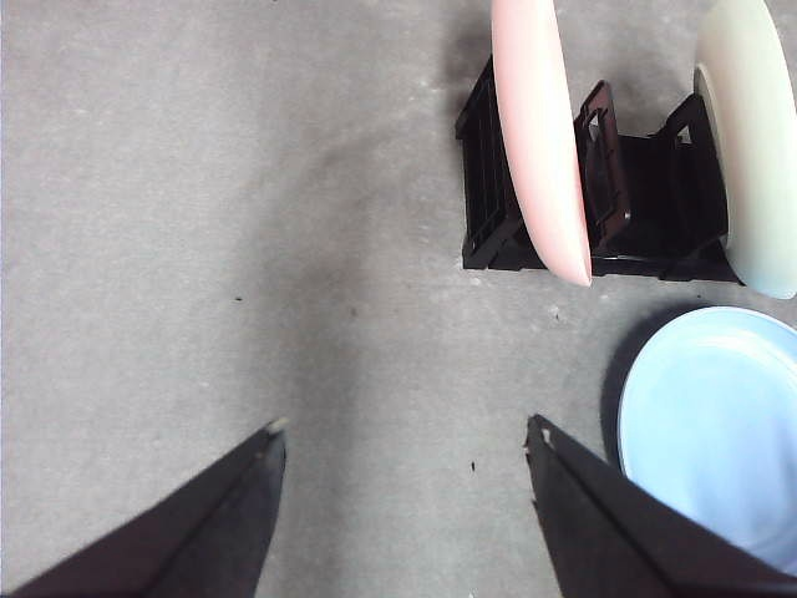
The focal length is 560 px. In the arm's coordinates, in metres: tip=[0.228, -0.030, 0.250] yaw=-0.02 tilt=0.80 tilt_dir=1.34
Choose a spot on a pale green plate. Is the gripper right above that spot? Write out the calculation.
Pale green plate: at (754, 136)
Spot straight below the gripper: (330, 508)
Gap right in the picture ≈ 0.202 m
Gap up in the picture ≈ 0.175 m
Picture right, in the arm's axes = (cos(yaw), sin(yaw)) = (cos(-0.02), sin(-0.02)) = (1.000, -0.020)
Picture up, in the arm's axes = (-sin(yaw), cos(yaw)) = (0.020, 1.000)
Move = gap right × picture right + gap up × picture up = 0.202 × (1.000, -0.020) + 0.175 × (0.020, 1.000) = (0.206, 0.171) m
Target = tip + move = (0.228, -0.030) + (0.206, 0.171) = (0.434, 0.141) m
Length of the move = √(0.206² + 0.171²) = 0.268 m
Lined up (within 0.02 m)? 0.268 ≥ 0.02, so no
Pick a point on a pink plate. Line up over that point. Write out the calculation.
Pink plate: at (542, 136)
Spot straight below the gripper: (330, 508)
Gap right in the picture ≈ 0.083 m
Gap up in the picture ≈ 0.161 m
Picture right, in the arm's axes = (cos(yaw), sin(yaw)) = (cos(-0.02), sin(-0.02)) = (1.000, -0.020)
Picture up, in the arm's axes = (-sin(yaw), cos(yaw)) = (0.020, 1.000)
Move = gap right × picture right + gap up × picture up = 0.083 × (1.000, -0.020) + 0.161 × (0.020, 1.000) = (0.086, 0.159) m
Target = tip + move = (0.228, -0.030) + (0.086, 0.159) = (0.314, 0.129) m
Length of the move = √(0.086² + 0.159²) = 0.181 m
Lined up to begin with (within 0.02 m)? 0.181 ≥ 0.02, so no
